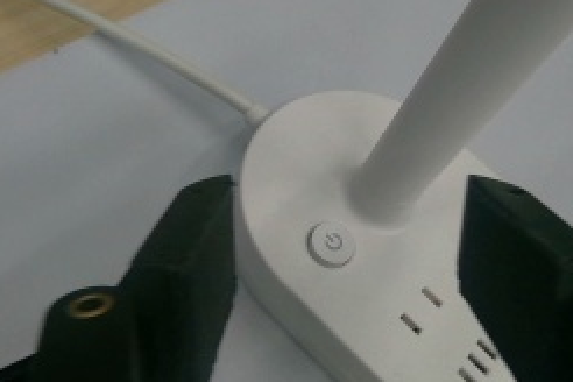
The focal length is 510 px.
the small round power button at (331, 241) width	1.6 cm.
depth reading for the small round power button at (331, 241)	16.8 cm.
